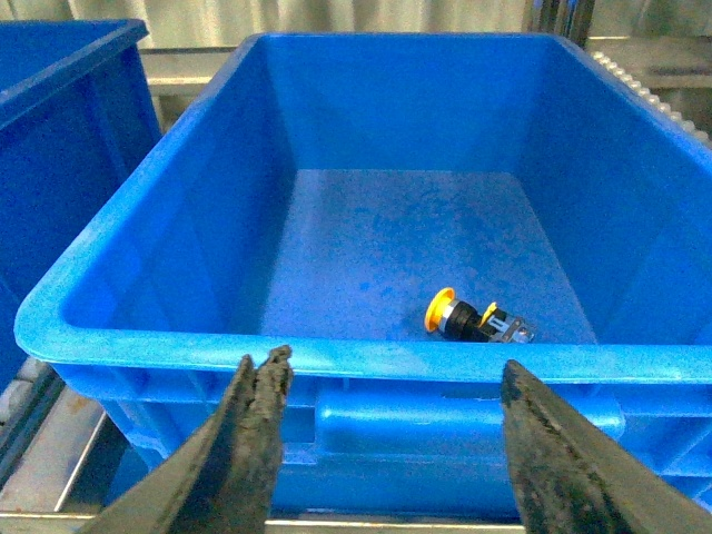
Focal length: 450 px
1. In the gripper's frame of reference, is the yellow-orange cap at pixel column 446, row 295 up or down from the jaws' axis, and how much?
down 128 millimeters
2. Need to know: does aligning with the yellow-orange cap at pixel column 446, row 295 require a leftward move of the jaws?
no
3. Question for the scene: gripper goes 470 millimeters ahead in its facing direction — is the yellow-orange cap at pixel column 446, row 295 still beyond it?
no
